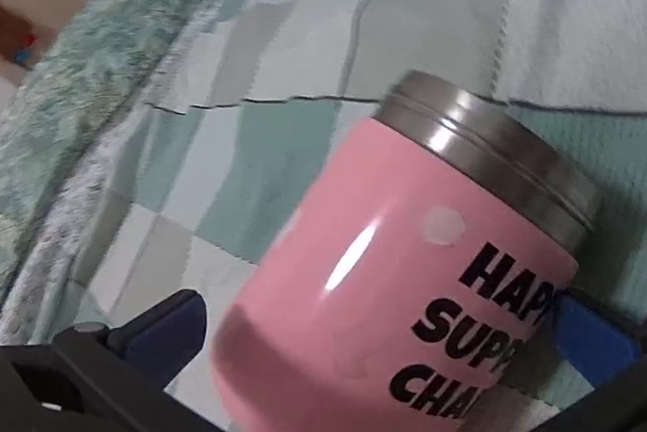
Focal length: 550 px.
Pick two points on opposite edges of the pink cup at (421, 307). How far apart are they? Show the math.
Physical span ≈ 7.2 cm
Edges: (292, 217), (505, 366)
Span in pixels = sqrt((505 - 292)^2 + (366 - 217)^2) = 260 px
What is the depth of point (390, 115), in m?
0.147
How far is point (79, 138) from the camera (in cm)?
54.5
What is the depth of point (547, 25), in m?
0.209
